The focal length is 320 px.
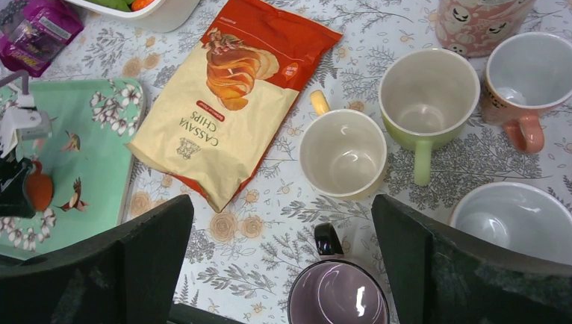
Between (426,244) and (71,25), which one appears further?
(71,25)

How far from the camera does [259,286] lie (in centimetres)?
39.1

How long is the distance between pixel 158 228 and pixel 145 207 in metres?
0.400

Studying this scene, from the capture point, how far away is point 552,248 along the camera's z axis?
24.4cm

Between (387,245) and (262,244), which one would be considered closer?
(387,245)

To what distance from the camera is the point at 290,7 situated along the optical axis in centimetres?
46.5

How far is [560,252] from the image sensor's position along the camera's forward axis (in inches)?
9.23

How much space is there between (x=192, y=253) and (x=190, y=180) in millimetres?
98

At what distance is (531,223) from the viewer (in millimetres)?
266

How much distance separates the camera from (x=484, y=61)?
14.29 inches

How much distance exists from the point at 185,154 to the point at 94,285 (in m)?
0.383

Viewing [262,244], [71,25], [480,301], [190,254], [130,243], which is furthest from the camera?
[71,25]

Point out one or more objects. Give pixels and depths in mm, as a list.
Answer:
- mug (37,189): 508 mm

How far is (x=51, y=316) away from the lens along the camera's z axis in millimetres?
61

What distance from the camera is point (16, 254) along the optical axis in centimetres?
52.4

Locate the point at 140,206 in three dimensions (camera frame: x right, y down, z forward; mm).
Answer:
(-216, 66, 475)

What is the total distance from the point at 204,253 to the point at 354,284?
0.645ft

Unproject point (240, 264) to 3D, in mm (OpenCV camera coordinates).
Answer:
(-58, 129, 406)
